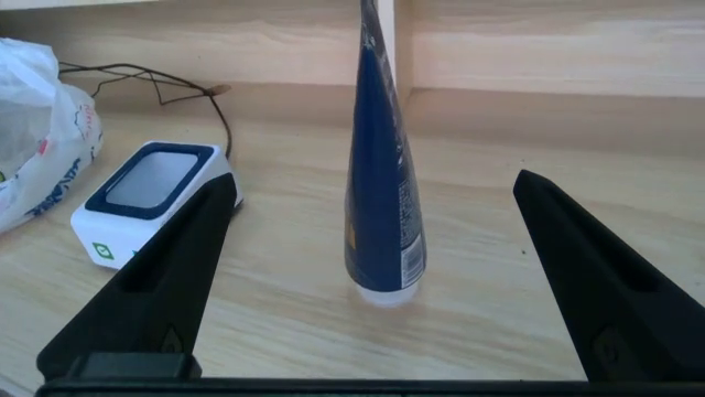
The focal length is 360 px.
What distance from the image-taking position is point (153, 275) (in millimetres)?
79

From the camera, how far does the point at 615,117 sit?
0.399 metres

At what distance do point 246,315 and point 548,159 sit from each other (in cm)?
31.8

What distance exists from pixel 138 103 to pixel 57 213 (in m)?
0.300

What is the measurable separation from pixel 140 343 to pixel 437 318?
0.701ft

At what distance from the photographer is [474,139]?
0.404 m

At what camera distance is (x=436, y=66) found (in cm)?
48.5

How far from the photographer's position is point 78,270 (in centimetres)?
32.3

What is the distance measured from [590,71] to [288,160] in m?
0.373

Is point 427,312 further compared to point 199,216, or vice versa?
point 427,312

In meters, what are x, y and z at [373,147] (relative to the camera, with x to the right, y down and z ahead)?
(0.010, -0.021, 0.155)

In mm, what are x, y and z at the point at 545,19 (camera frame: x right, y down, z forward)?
(219, -198, 400)

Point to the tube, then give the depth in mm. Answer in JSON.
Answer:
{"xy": [383, 176], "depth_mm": 166}

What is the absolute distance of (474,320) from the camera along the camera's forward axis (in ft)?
0.788

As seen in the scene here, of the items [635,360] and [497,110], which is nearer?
[635,360]

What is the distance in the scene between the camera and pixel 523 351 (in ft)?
0.724

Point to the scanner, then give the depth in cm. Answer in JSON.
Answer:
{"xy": [149, 199], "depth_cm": 29.0}

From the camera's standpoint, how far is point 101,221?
0.916ft

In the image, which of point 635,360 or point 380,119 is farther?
point 380,119
